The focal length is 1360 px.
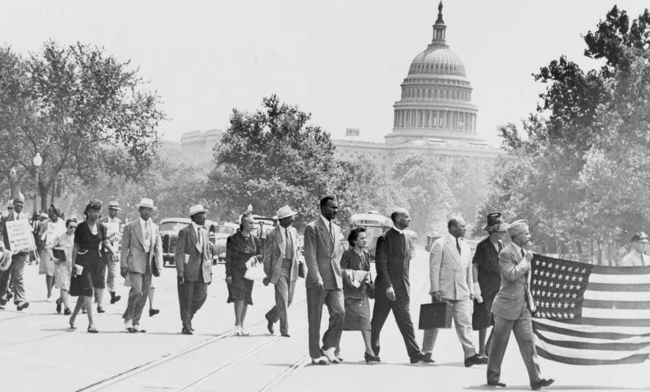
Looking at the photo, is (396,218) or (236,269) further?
(236,269)

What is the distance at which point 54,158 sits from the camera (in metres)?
60.4

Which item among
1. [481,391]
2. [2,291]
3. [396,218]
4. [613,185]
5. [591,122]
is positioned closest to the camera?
[481,391]

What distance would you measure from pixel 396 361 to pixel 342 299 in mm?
922

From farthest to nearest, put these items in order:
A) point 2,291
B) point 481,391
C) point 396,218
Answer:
1. point 2,291
2. point 396,218
3. point 481,391

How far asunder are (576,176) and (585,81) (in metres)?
4.45

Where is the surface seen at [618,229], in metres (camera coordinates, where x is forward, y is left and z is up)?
(58.30, -12.42, -1.42)

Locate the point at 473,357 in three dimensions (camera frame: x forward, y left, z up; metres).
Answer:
(14.54, -1.57, -1.71)

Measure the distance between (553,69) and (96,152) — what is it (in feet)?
72.1

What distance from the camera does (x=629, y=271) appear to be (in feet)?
45.2

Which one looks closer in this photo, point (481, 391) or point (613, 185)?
point (481, 391)

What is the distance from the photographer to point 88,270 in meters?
17.2

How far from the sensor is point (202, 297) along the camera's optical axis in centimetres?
1775

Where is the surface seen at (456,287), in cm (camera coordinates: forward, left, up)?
(1483, -142, -99)

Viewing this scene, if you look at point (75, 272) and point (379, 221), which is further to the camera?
point (379, 221)

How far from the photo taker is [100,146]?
60423 millimetres

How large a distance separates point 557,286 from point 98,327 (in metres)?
6.75

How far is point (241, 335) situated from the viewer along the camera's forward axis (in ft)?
57.3

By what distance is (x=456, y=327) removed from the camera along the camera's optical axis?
14.7 meters

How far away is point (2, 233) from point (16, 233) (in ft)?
1.69

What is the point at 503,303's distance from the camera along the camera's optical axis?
12.8 metres

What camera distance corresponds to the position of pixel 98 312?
802 inches

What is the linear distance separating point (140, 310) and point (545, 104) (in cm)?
5039
